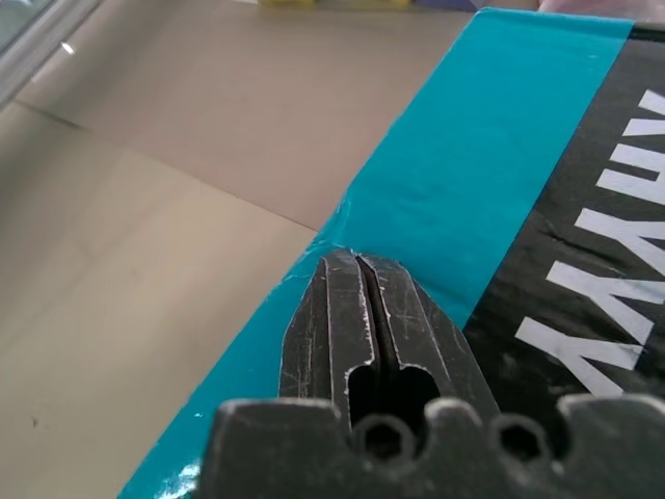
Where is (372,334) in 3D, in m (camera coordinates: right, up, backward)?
(0.007, -0.014, -0.065)

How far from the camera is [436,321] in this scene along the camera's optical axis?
7.0cm

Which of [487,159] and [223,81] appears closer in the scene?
[487,159]

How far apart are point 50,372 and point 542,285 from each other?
22.9 cm

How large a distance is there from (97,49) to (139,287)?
269mm

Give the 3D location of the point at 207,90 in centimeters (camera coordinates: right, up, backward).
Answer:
(-8.7, 11.4, -29.7)

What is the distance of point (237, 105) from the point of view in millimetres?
281

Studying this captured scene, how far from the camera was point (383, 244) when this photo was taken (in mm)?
114

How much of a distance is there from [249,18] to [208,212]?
7.56 inches

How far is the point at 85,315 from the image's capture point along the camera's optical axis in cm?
22.0

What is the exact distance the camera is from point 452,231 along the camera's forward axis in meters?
0.112

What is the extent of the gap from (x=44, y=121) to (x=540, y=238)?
375 mm

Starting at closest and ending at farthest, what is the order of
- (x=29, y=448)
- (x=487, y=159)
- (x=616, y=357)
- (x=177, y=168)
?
(x=616, y=357) < (x=487, y=159) < (x=29, y=448) < (x=177, y=168)

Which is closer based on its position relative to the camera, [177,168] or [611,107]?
[611,107]

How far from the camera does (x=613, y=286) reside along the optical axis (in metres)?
0.097

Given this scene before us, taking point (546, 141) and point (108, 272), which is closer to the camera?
point (546, 141)

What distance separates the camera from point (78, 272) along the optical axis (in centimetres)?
23.7

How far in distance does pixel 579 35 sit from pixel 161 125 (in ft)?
0.833

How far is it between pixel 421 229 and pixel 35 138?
33.7 centimetres

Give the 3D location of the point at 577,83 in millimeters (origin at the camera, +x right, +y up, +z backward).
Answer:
(79, 52, -129)

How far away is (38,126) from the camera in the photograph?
32.7cm

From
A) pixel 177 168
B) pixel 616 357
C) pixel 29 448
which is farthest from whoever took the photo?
pixel 177 168

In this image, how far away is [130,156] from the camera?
28.1cm
